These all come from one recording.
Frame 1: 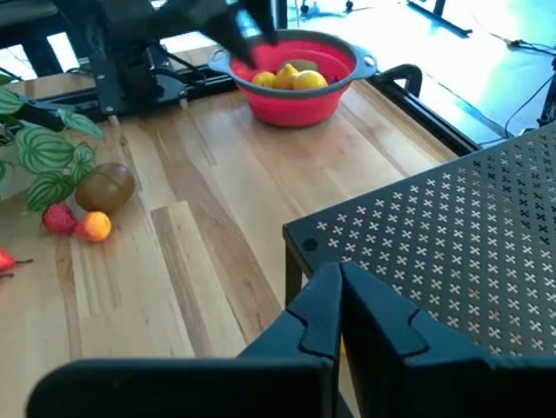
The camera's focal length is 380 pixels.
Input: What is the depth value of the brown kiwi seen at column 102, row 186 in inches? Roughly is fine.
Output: 18
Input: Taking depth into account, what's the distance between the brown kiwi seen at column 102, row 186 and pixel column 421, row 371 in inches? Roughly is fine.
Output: 18
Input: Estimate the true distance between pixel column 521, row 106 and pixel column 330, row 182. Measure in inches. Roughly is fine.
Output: 92
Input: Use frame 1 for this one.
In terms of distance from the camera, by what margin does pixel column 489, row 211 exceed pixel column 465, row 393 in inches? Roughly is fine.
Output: 9
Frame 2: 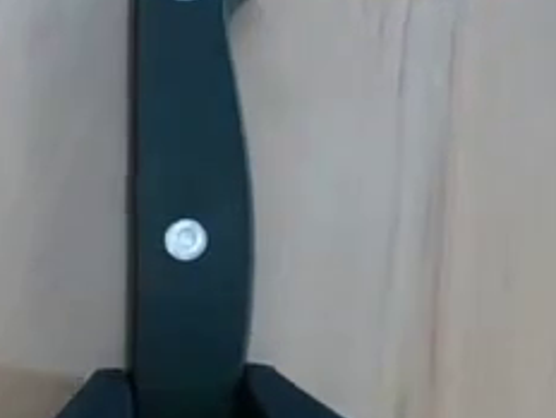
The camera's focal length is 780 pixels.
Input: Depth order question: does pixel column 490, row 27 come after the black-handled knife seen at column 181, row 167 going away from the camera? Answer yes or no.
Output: yes
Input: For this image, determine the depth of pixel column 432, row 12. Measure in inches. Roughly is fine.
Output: 5
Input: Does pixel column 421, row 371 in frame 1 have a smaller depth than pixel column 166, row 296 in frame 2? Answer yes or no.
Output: yes
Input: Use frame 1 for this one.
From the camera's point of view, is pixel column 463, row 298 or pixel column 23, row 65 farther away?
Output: pixel column 23, row 65
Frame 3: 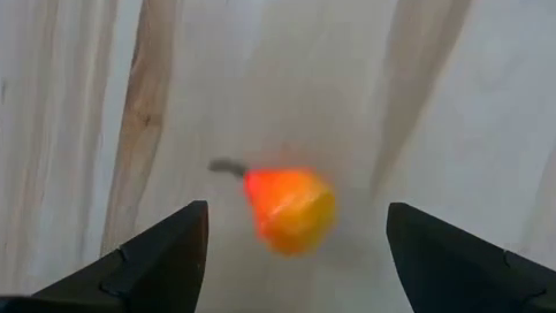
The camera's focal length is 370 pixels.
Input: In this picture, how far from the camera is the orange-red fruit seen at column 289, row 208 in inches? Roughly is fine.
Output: 5
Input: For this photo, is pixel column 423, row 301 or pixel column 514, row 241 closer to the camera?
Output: pixel column 423, row 301
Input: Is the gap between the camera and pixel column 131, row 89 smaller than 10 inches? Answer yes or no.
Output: yes
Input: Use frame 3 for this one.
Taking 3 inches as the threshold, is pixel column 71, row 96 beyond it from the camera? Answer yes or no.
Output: yes
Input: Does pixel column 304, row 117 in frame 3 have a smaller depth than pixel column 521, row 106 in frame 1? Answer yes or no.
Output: yes
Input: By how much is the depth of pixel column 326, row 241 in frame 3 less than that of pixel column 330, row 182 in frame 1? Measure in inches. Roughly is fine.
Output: 13
